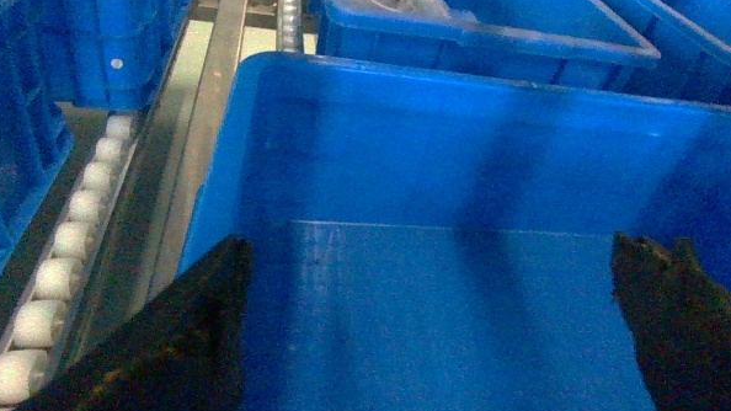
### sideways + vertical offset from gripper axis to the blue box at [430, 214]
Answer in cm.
2.3cm right, then 20.8cm down

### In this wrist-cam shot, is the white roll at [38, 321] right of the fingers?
no

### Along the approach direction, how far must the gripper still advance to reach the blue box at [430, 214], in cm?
about 27.4cm

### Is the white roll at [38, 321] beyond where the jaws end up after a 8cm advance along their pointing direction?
yes

